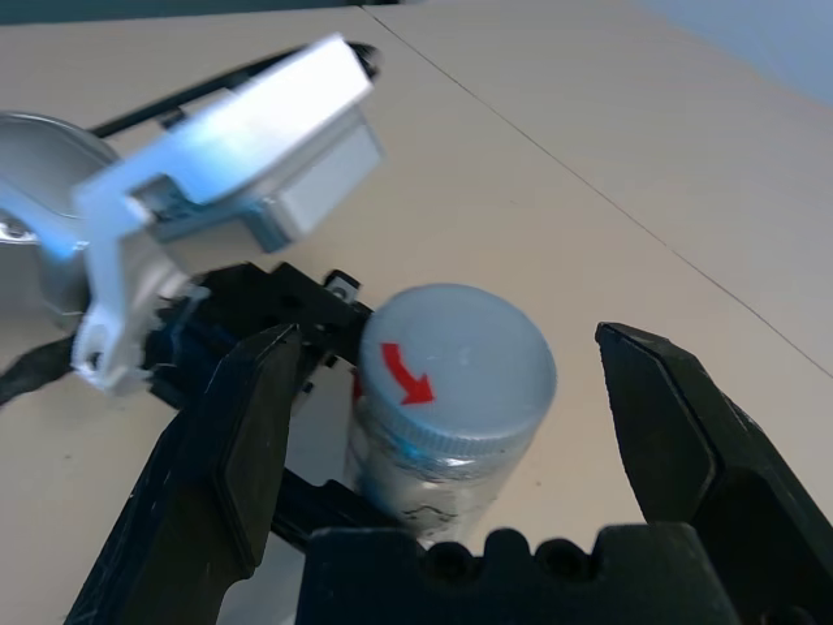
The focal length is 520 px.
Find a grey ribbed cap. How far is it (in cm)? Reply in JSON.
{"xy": [456, 365], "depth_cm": 13.3}
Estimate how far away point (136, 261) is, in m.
0.134
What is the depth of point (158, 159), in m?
0.102
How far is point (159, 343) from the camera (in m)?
0.156
